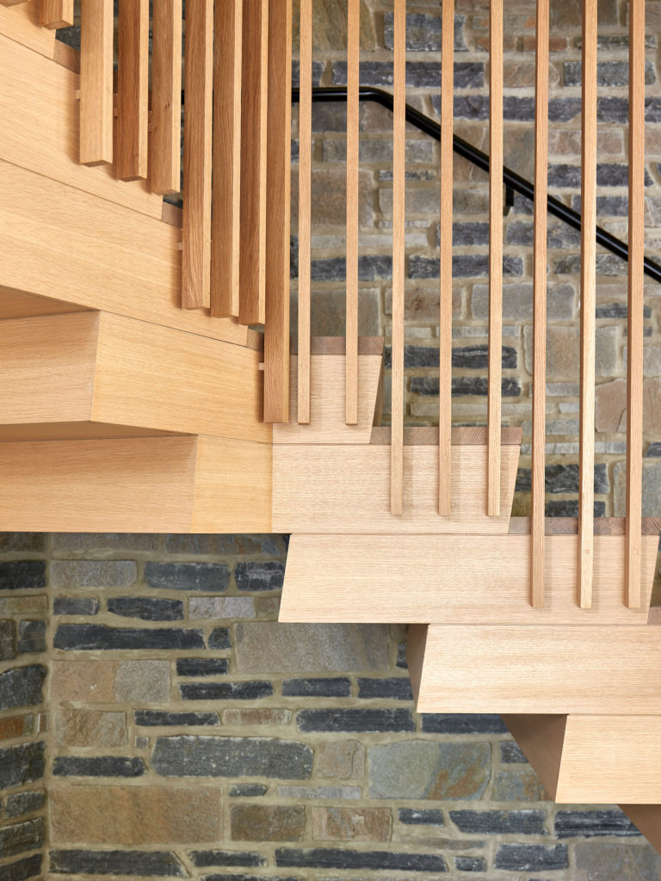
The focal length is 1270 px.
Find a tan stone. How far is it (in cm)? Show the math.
Location: (135, 815)
Edge pixels: (50, 815), (221, 815)
Size in pixels = 221 - 50 = 171 px
Physical size ~ 42.0 cm
Depth = focal length * physical size / size in pixels = 1270 * 42.0 / 171 = 311.9 cm
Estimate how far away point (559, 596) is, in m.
2.220
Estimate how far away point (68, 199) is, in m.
1.822
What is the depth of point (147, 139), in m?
1.915
